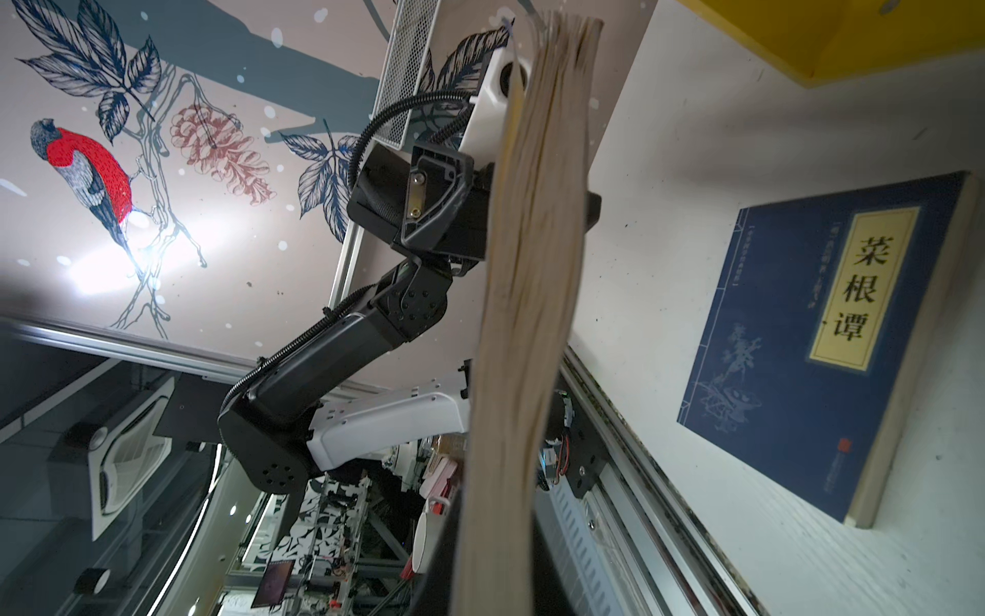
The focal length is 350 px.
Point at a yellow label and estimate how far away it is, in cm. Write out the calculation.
Location: (880, 232)
Edges: (837, 365), (887, 210)
Size in the image = √((887 − 837)² + (365 − 210)²) = 163 px
True size ≈ 9.2 cm
Distance from the camera = focal length × true size ÷ size in the image = 350 × 9.2 ÷ 163 = 19.8 cm
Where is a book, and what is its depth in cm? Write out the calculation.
Location: (839, 268)
Edges: (770, 478), (864, 189)
Size in the image = √((864 − 770)² + (478 − 189)²) = 304 px
True size ≈ 18.4 cm
Distance from the camera = focal length × true size ÷ size in the image = 350 × 18.4 ÷ 304 = 21.2 cm
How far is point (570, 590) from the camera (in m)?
0.06
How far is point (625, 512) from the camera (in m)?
0.35
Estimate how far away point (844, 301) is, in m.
0.21
